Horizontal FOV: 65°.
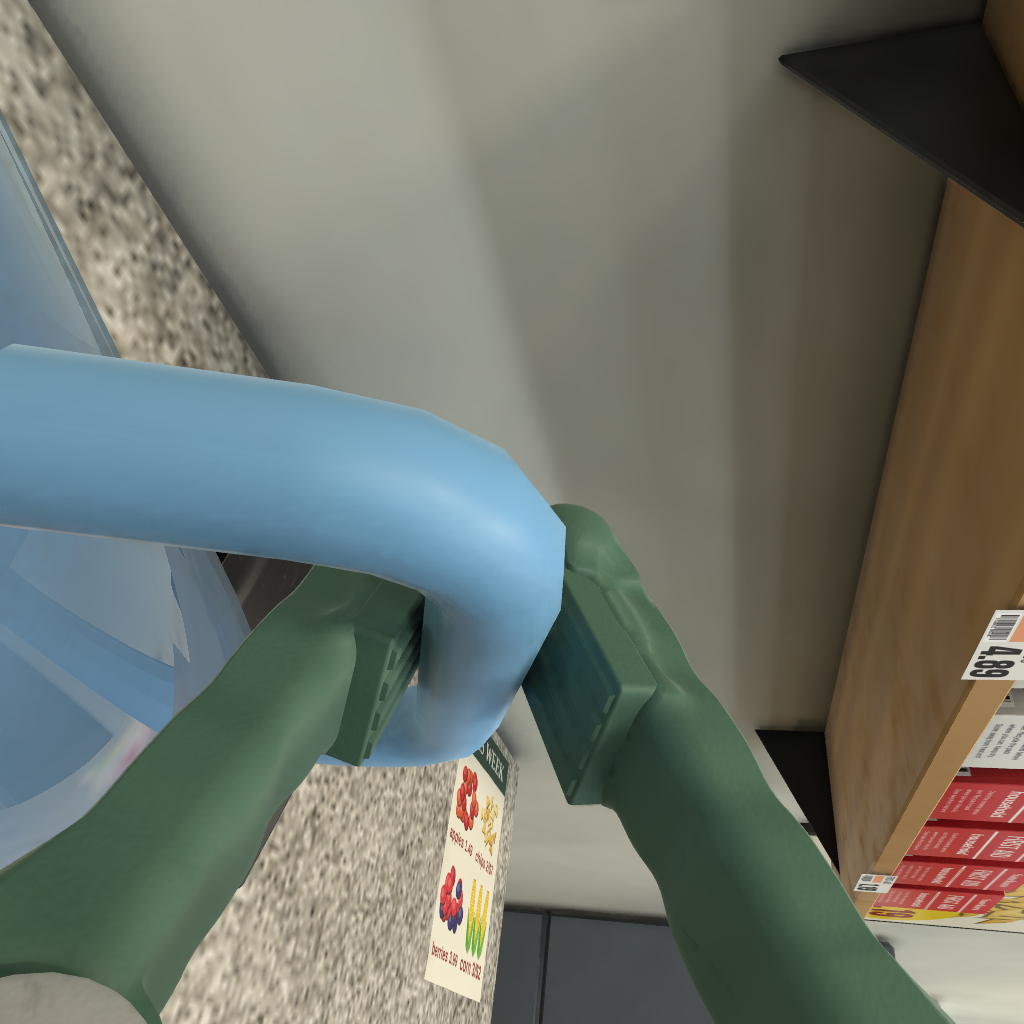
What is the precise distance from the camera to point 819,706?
2.934 feet

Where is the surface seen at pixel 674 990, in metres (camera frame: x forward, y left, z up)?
(1.919, -0.389, -1.144)

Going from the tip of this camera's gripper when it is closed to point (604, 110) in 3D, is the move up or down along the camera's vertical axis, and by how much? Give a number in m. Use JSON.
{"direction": "up", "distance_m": 0.199}

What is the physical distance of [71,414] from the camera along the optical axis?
0.06 metres

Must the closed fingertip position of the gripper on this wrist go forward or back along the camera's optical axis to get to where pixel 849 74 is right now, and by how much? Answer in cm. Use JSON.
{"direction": "forward", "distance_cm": 19.4}

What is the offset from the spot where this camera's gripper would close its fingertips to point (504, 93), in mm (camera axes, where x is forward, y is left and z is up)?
(244, -1, 206)

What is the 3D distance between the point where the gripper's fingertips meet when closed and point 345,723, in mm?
43

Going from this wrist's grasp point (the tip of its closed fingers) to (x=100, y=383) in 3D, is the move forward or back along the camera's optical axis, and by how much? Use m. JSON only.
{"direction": "back", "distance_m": 0.071}

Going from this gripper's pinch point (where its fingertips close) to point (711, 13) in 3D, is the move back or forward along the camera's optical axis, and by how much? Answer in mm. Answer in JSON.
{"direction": "forward", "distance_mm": 206}

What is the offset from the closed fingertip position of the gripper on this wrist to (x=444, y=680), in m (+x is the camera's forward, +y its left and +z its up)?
(-0.031, 0.005, -0.014)

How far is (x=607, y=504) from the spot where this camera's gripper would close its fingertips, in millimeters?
506

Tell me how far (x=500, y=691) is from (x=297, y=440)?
5.3 centimetres

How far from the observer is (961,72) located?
1.026ft

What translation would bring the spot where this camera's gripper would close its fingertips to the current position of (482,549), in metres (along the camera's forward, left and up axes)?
(-0.065, -0.002, 0.005)

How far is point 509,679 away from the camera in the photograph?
102 mm

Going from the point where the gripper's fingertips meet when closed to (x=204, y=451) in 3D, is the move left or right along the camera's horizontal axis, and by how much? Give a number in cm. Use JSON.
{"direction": "left", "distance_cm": 2.0}

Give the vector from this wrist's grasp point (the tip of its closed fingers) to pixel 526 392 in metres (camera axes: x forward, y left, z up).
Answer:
(0.407, -0.014, 0.089)

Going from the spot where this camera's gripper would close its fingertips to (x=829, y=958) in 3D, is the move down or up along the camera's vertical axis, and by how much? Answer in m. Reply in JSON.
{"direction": "down", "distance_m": 0.033}
